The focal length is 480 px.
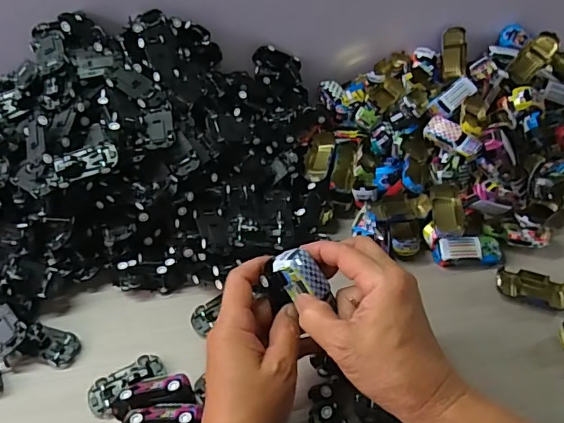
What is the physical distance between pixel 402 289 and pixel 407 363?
44 mm

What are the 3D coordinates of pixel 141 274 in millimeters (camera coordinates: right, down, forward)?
(-133, 60, 458)

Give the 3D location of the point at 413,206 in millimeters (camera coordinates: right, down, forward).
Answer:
(134, -5, 495)

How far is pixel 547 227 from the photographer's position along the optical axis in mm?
478

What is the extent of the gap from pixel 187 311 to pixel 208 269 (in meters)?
0.043

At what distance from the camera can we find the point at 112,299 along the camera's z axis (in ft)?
1.535

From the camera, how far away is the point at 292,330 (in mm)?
343

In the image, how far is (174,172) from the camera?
1.495 feet

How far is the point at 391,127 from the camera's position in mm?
531

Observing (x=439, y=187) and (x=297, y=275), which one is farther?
(x=439, y=187)

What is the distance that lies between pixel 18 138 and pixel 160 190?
0.147 metres

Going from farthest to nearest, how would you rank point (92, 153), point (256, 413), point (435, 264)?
point (435, 264) → point (92, 153) → point (256, 413)

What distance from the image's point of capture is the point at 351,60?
601 millimetres

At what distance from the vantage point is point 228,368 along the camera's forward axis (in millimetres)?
316

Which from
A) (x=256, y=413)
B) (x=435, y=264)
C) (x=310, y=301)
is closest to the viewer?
(x=256, y=413)

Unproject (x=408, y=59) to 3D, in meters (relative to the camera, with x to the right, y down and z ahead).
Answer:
(0.158, -0.190, 0.596)

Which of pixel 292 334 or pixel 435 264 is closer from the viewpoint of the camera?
pixel 292 334

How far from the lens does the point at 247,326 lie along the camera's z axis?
0.335 metres

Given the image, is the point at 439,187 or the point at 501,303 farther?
the point at 439,187

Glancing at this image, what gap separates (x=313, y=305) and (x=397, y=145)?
246mm

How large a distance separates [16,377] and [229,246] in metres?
0.214

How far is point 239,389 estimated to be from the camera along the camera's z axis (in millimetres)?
307

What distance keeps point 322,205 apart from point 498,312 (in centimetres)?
19.4
